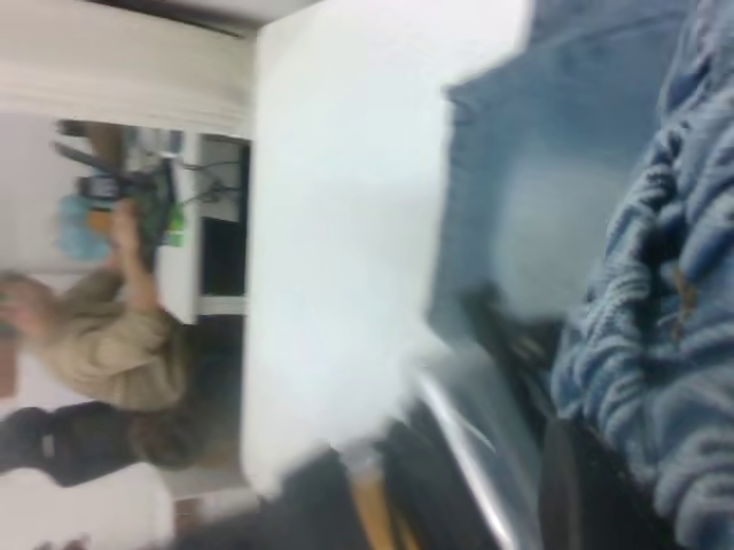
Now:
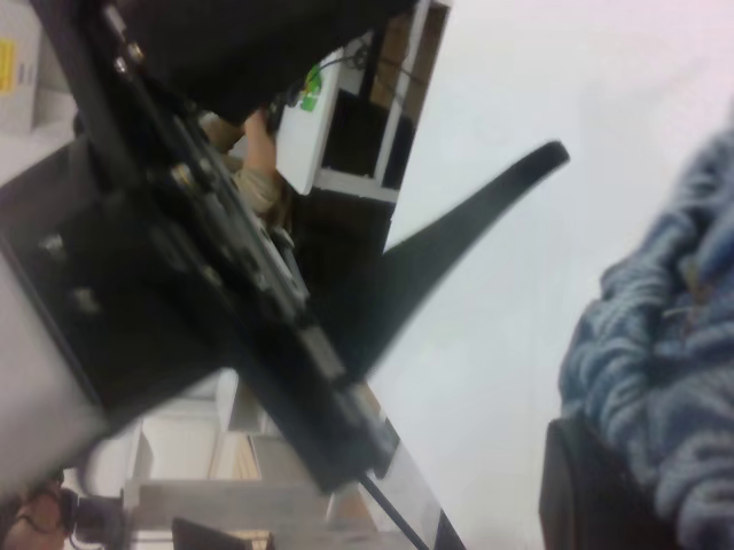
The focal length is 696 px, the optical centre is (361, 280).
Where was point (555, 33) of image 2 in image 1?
[321, 164]
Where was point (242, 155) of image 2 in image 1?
[125, 297]
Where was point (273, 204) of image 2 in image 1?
[166, 339]
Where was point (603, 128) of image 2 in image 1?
[361, 232]
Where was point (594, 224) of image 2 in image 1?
[370, 305]
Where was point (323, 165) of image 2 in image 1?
[204, 293]
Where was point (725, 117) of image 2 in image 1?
[422, 212]
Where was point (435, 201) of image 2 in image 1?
[272, 309]
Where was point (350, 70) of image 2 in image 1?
[209, 204]
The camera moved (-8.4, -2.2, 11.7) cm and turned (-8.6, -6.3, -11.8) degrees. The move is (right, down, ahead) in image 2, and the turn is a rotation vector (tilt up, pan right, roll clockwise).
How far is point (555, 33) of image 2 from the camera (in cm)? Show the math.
In image 1: (321, 164)
Lens distortion: small
With the camera's turn undone = (321, 164) rotated by (8.6, 6.3, 11.8) degrees = (434, 55)
Shift in x = 434 - 555 = -121 px
Pixels from centre = 434 - 361 = 73 px
Depth = (focal length · move right - pixels from centre · move ahead) / shift = (696 · (-8.4) - 73 · 11.7) / (-121) = (-5846.4 - 854.1) / (-121) = -6700.5 / (-121) = 55.4 cm
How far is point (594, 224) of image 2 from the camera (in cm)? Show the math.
In image 1: (370, 305)
Lens distortion: small
With the camera's turn undone = (370, 305) rotated by (8.6, 6.3, 11.8) degrees = (452, 210)
Shift in x = 452 - 594 = -142 px
Pixels from centre = 452 - 361 = 91 px
Depth = (focal length · move right - pixels from centre · move ahead) / shift = (696 · (-8.4) - 91 · 11.7) / (-142) = (-5846.4 - 1064.7) / (-142) = -6911.1 / (-142) = 48.7 cm
